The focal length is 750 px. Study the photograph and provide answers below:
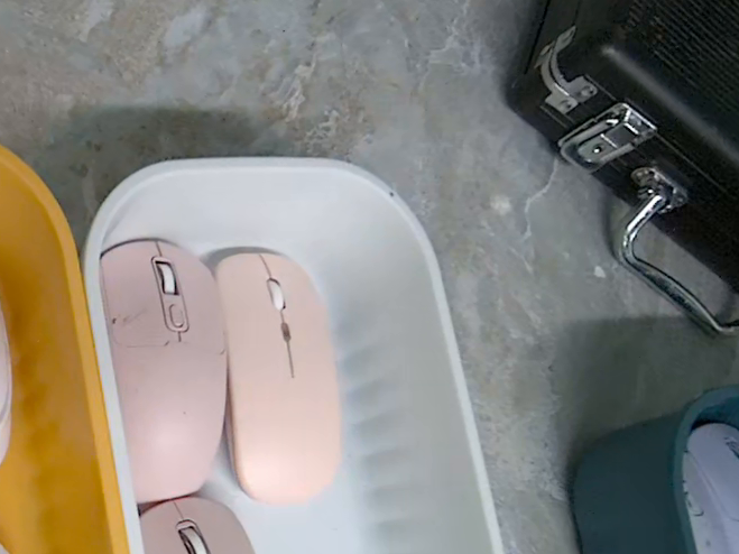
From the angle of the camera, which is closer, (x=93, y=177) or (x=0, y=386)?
(x=0, y=386)

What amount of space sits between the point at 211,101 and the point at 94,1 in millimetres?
74

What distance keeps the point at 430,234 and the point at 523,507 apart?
0.478 ft

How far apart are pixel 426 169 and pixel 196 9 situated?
15.2 cm

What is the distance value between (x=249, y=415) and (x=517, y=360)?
7.12 inches

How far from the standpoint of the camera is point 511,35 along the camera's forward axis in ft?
1.815

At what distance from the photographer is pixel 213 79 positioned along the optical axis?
0.408 m

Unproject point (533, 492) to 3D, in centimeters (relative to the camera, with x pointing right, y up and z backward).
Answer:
(8.2, -11.1, -45.3)

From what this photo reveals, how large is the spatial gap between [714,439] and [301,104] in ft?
0.920

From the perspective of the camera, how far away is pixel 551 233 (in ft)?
1.709

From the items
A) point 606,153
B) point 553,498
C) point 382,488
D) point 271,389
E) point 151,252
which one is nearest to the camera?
point 151,252

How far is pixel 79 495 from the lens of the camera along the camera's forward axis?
0.258 metres

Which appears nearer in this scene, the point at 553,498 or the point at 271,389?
the point at 271,389

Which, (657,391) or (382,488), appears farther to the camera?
(657,391)

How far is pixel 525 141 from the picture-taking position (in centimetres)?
53.2

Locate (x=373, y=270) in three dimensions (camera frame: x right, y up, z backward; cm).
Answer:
(-0.1, 0.1, -39.8)

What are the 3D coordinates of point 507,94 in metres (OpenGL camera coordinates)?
(0.070, 0.096, -0.535)

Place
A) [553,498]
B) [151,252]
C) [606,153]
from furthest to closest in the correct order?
1. [606,153]
2. [553,498]
3. [151,252]

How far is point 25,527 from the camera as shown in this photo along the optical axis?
27.9 centimetres

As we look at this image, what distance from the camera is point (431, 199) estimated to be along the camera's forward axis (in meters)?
0.472

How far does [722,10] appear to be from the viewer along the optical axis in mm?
551

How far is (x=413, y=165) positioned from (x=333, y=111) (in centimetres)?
5.4

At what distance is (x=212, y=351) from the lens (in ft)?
1.090
